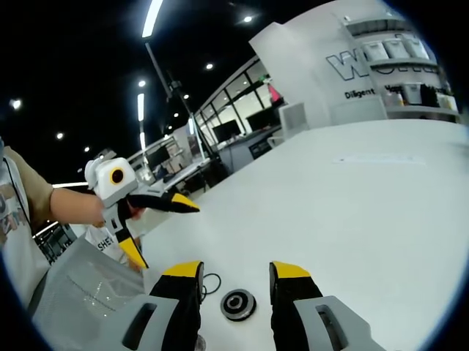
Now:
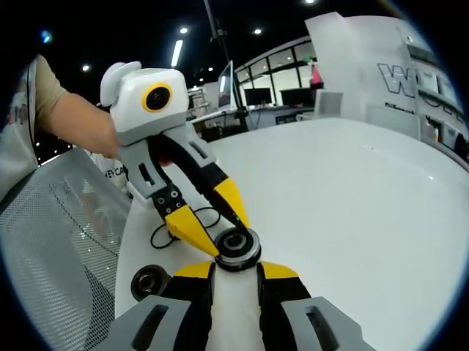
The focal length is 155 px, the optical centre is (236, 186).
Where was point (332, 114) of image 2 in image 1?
[299, 127]
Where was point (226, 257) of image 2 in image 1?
[231, 314]
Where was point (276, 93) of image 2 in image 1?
[243, 122]
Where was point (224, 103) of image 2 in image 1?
[197, 155]
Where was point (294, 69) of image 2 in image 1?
[252, 92]
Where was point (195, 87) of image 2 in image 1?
[166, 136]
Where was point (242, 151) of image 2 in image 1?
[226, 206]
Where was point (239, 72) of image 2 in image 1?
[204, 110]
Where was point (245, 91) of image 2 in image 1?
[214, 129]
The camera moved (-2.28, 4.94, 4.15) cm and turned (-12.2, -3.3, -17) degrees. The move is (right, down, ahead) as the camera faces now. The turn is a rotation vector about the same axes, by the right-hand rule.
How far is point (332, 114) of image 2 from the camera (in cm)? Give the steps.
Same point in image 1: (299, 127)
Lens distortion: too large to triangulate
Depth ≈ 132.8 cm
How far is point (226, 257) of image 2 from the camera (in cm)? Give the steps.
Same point in image 1: (231, 314)
Lens distortion: too large to triangulate
Depth ≈ 11.8 cm
